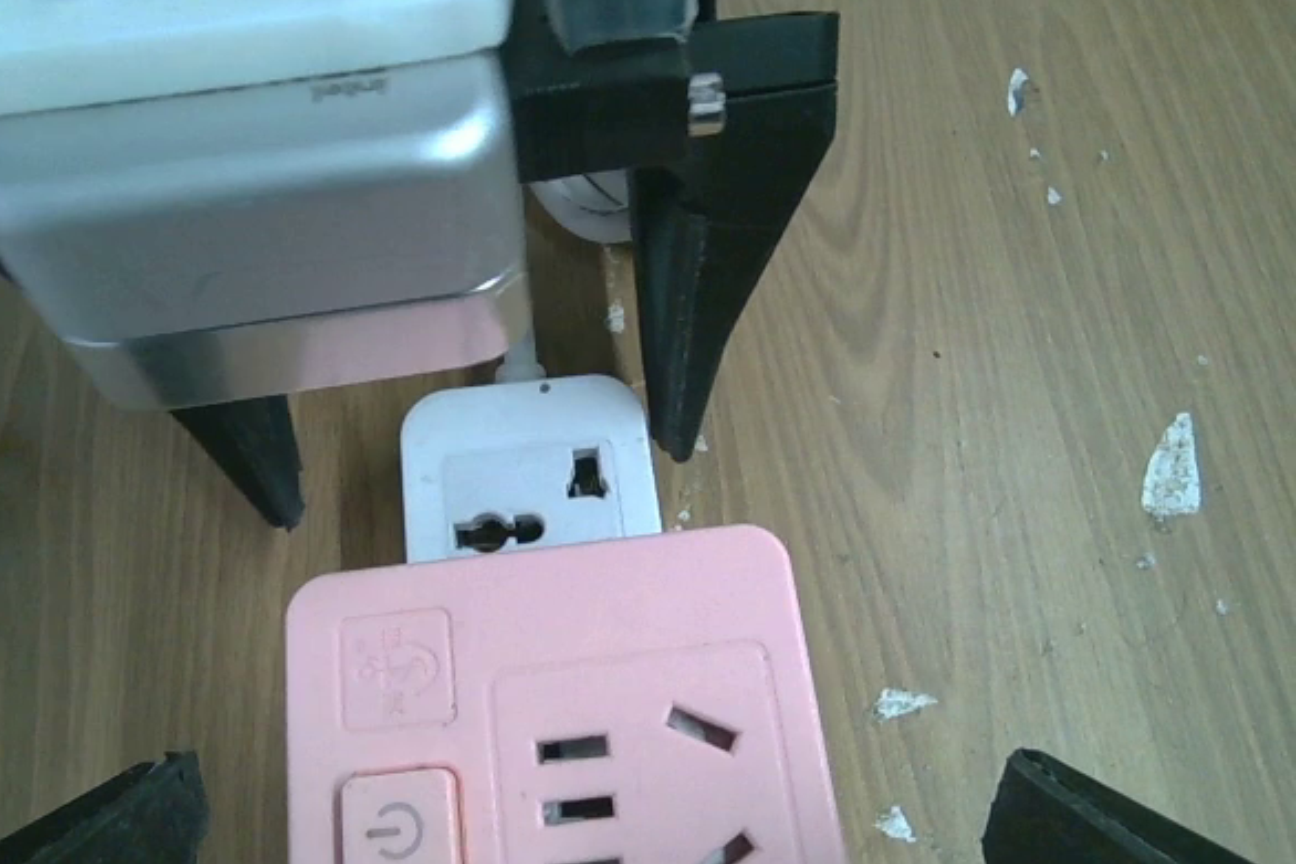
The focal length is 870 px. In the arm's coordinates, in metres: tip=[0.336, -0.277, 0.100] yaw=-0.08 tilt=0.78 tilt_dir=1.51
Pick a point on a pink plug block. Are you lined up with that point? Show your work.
Pink plug block: pixel (567, 781)
Spot straight below the gripper: (591, 812)
Offset right in the image ≈ -0.002 m
Offset up in the image ≈ 0.004 m
Image right, in the arm's axes = (cos(yaw), sin(yaw)) = (cos(-0.08), sin(-0.08)) = (0.997, -0.080)
Image up, in the arm's axes = (-sin(yaw), cos(yaw)) = (0.080, 0.997)
Move = offset right · image right + offset up · image up = -0.002 · (0.997, -0.080) + 0.004 · (0.080, 0.997) = (-0.002, 0.004) m
Goal = tip + move = (0.336, -0.277) + (-0.002, 0.004) = (0.334, -0.273) m
Length of the move = √((-0.002)² + 0.004²) = 0.004 m
Lined up (within 0.02 m)? 0.004 < 0.02, so yes
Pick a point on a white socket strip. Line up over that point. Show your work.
White socket strip: pixel (529, 467)
Spot straight below the gripper: (591, 812)
Offset right in the image ≈ -0.012 m
Offset up in the image ≈ 0.063 m
Image right, in the arm's axes = (cos(yaw), sin(yaw)) = (cos(-0.08), sin(-0.08)) = (0.997, -0.080)
Image up, in the arm's axes = (-sin(yaw), cos(yaw)) = (0.080, 0.997)
Move = offset right · image right + offset up · image up = -0.012 · (0.997, -0.080) + 0.063 · (0.080, 0.997) = (-0.007, 0.064) m
Goal = tip + move = (0.336, -0.277) + (-0.007, 0.064) = (0.329, -0.213) m
Length of the move = √((-0.007)² + 0.064²) = 0.064 m
Lined up already (within 0.02 m)? 0.064 ≥ 0.02, so no
